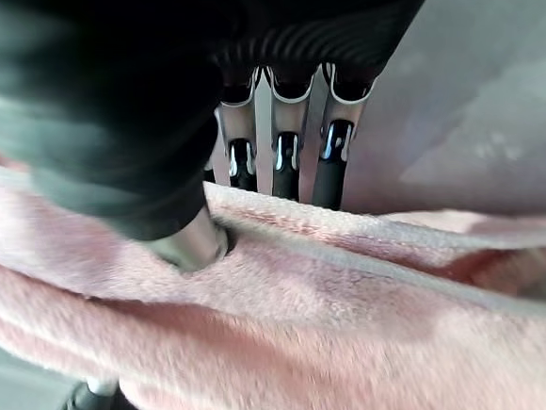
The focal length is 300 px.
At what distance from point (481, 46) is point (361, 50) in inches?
2.91

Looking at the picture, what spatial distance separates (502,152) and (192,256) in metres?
0.158

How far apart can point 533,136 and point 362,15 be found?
127 millimetres

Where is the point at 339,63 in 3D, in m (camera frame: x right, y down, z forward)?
(0.020, -0.042, 0.090)

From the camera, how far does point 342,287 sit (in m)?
0.095

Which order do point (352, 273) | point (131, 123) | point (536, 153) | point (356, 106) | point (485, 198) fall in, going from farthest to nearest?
point (485, 198) → point (536, 153) → point (356, 106) → point (352, 273) → point (131, 123)

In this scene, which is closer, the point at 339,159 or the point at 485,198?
the point at 339,159

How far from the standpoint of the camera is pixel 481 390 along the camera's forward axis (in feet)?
0.346

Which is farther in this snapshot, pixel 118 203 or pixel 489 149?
pixel 489 149

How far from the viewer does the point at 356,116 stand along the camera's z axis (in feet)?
0.406

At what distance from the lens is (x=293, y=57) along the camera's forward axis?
0.266ft

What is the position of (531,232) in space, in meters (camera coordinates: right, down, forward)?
(0.103, 0.011, 0.122)

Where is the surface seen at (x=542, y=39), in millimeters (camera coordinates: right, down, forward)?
(103, -63, 118)

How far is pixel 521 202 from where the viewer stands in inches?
6.75

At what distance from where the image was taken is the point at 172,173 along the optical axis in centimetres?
6.1

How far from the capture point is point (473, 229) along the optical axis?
0.117 meters

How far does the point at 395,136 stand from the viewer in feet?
0.515

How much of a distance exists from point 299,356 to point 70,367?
0.076 meters

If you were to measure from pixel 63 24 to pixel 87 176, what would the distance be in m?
0.024

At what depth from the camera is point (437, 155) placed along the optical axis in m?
0.161

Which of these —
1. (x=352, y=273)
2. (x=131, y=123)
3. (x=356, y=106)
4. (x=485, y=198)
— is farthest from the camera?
(x=485, y=198)

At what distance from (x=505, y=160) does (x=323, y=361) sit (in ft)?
0.450

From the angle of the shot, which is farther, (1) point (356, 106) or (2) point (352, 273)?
(1) point (356, 106)
